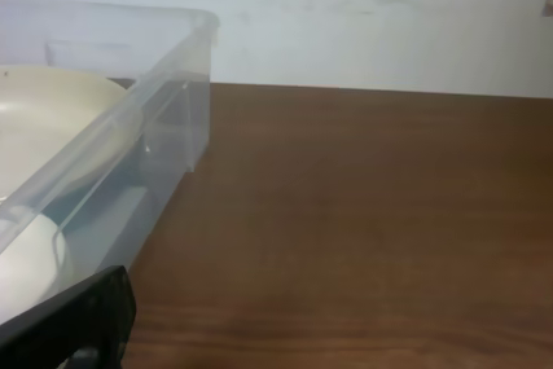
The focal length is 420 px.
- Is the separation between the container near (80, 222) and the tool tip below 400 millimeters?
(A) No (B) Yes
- B
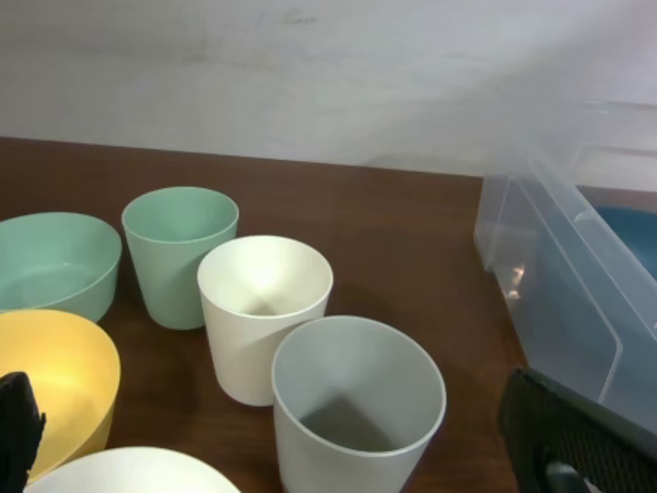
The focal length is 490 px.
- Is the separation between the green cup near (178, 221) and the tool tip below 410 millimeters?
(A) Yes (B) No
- A
